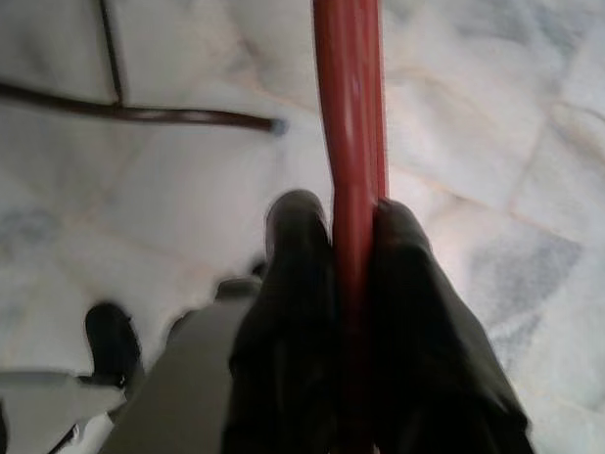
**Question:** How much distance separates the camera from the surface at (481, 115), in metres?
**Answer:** 0.60 metres, roughly.

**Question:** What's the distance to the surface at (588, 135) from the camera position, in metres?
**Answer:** Approximately 0.60 metres.

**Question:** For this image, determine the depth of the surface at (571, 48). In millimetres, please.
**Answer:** It's 595 millimetres away.

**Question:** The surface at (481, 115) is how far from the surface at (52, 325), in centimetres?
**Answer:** I get 72 centimetres.

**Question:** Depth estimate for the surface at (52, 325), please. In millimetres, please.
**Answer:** The camera is 584 millimetres from the surface at (52, 325).

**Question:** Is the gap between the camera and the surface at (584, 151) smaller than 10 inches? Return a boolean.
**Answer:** false

